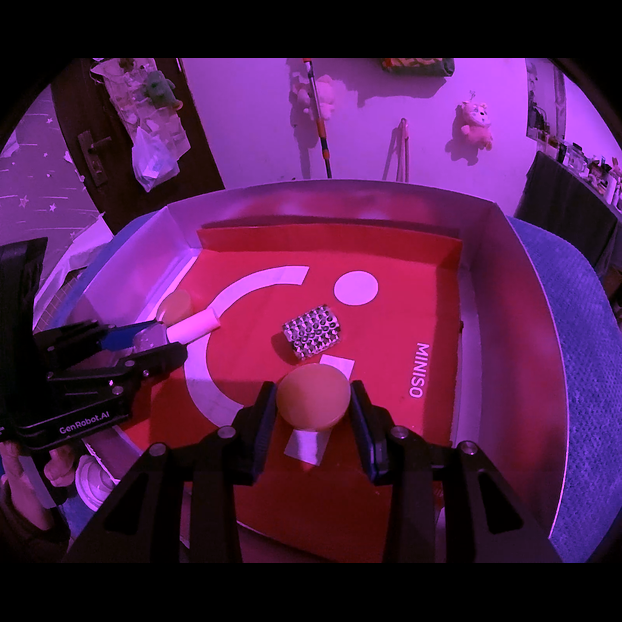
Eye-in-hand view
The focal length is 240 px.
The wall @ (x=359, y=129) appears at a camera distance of 84.0 cm.
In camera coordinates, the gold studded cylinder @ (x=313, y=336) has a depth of 13.5 cm.
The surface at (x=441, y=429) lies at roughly 10.5 cm from the camera.
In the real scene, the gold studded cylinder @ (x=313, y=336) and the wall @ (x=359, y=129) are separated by 121.7 cm, point to point.
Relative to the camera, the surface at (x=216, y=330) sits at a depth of 17.6 cm.
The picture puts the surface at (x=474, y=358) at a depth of 12.2 cm.
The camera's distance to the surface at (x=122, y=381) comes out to 10.4 cm.
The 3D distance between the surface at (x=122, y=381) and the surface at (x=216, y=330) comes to 8.6 cm.
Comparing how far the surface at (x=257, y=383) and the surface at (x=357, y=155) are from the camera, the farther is the surface at (x=357, y=155).
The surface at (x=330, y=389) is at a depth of 11.4 cm.
